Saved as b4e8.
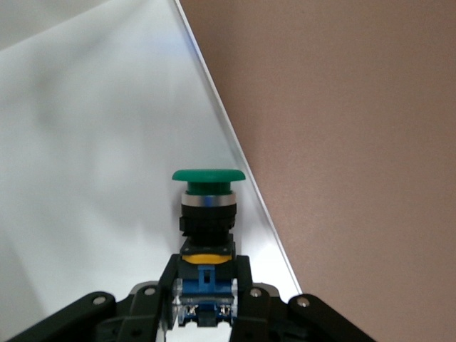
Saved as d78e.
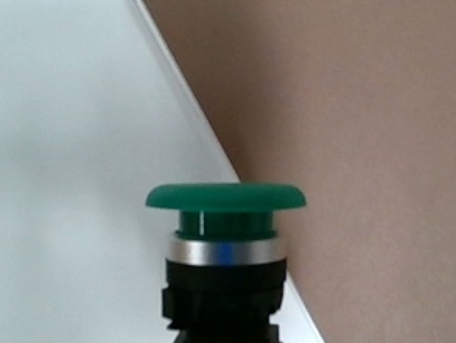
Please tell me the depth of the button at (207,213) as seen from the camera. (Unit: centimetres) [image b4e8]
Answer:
13.4 centimetres
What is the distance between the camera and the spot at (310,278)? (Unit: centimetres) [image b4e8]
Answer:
26.2 centimetres
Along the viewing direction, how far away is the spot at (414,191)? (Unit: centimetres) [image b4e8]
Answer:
25.0 centimetres
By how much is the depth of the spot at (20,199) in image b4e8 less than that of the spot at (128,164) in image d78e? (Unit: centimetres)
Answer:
7.8 centimetres
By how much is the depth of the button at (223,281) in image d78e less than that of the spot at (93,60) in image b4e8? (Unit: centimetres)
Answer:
3.9 centimetres
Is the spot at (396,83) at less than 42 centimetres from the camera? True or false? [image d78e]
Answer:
True
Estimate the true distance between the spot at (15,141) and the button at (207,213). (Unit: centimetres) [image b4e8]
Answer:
14.2 centimetres
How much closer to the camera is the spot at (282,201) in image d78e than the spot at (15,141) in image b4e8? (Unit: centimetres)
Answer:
4.4 centimetres
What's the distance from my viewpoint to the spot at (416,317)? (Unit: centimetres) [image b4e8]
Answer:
26.5 centimetres
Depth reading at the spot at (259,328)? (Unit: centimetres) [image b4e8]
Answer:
9.0 centimetres
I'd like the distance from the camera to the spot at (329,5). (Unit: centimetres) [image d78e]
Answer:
30.9 centimetres
